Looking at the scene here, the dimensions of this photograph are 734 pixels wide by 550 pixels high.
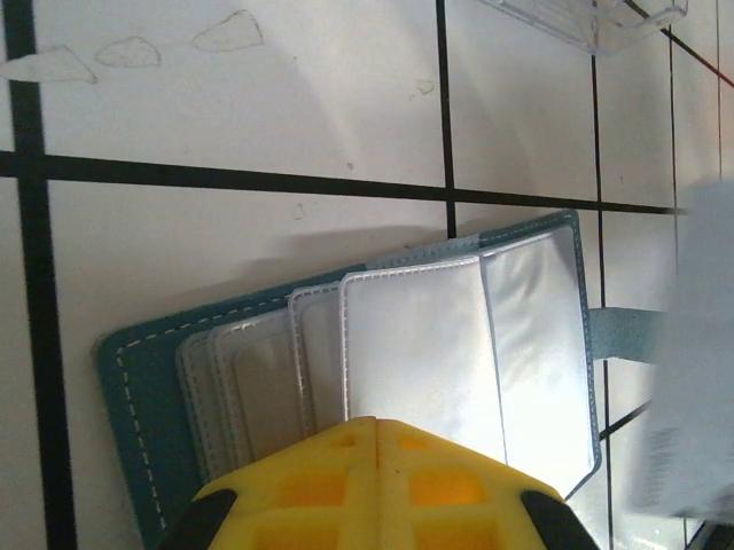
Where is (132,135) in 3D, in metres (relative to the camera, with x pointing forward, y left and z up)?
(0.079, 0.041, 0.025)

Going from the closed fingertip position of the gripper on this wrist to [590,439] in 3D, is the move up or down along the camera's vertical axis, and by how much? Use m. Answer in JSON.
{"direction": "down", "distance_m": 0.028}

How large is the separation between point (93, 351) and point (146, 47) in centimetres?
5.4

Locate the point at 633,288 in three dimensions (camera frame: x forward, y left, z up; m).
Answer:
(0.218, -0.130, -0.005)

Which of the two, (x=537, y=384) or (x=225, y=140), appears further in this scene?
(x=537, y=384)

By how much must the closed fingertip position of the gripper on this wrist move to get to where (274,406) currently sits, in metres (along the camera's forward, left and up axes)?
(-0.010, 0.018, 0.010)

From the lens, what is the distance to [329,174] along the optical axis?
105 mm

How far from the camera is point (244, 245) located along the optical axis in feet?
0.30

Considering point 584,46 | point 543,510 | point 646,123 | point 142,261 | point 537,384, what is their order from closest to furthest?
point 543,510 → point 142,261 → point 537,384 → point 584,46 → point 646,123

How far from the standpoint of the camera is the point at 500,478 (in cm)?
6.8

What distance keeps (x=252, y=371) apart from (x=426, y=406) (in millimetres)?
44

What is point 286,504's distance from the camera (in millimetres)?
69

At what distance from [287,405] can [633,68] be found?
0.24 meters

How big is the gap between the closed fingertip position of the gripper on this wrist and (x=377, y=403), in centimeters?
0.8

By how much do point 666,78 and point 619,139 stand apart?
79 millimetres

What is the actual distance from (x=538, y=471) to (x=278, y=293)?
113mm

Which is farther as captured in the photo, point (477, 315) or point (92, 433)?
point (477, 315)

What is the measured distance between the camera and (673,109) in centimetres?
25.7

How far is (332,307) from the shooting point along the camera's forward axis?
0.09 meters

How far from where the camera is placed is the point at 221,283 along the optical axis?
8.9 centimetres

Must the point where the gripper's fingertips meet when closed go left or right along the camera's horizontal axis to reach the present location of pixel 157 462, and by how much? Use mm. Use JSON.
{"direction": "left", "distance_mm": 36}

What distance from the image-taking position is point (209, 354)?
0.258 feet

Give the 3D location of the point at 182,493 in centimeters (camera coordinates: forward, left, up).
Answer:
(7.8, 3.1, -3.7)

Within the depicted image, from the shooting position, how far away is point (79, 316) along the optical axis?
0.242 ft

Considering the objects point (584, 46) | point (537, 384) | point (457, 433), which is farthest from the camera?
point (584, 46)

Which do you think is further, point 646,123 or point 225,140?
point 646,123

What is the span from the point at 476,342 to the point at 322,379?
0.155 ft
